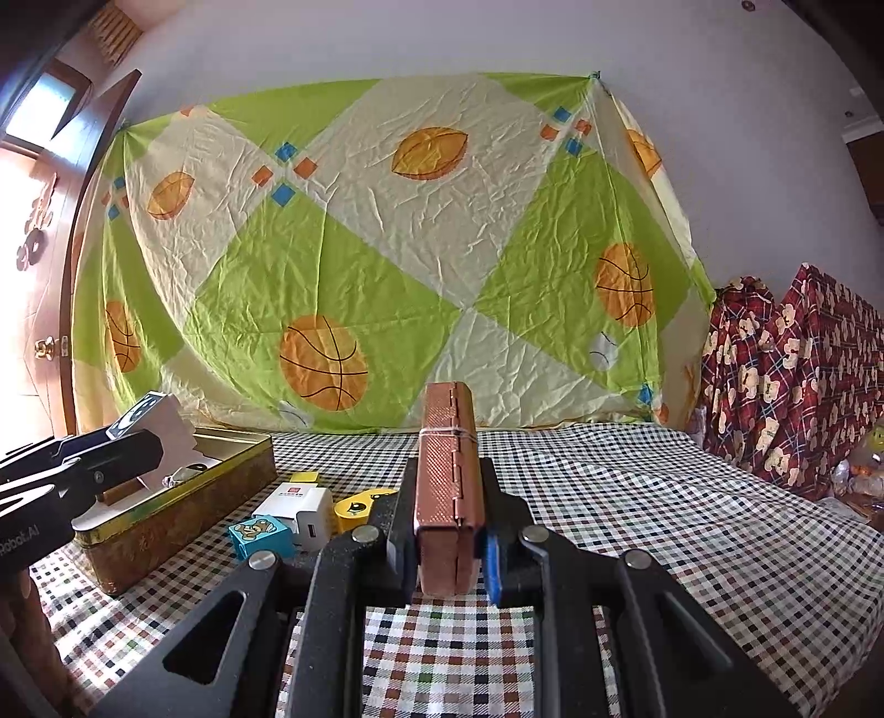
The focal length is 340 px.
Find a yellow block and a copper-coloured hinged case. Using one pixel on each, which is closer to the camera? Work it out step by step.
Yellow block: pixel (359, 505), depth ≈ 25.0 cm
Copper-coloured hinged case: pixel (447, 469), depth ≈ 9.6 cm
Comparison: 9.6 < 25.0
Closer to the camera: copper-coloured hinged case
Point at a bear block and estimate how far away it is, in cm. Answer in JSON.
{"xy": [259, 533], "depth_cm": 19.3}
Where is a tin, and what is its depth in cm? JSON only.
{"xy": [182, 508], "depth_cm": 20.1}
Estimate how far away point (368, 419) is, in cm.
54.9
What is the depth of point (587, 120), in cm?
51.2
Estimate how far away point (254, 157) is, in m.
0.472
